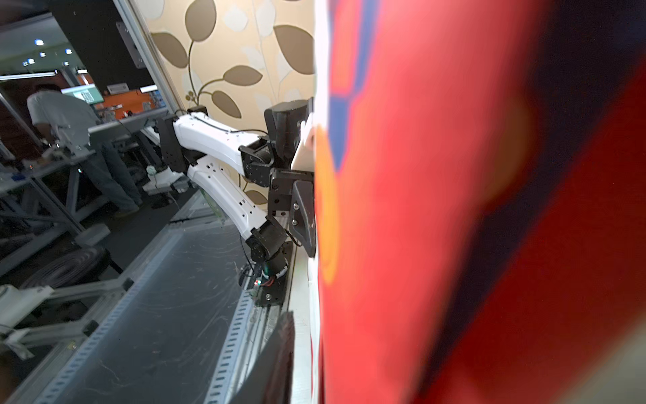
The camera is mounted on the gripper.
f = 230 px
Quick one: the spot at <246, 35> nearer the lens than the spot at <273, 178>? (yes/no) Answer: no
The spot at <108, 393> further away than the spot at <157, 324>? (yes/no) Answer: no
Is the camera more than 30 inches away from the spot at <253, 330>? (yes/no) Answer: no
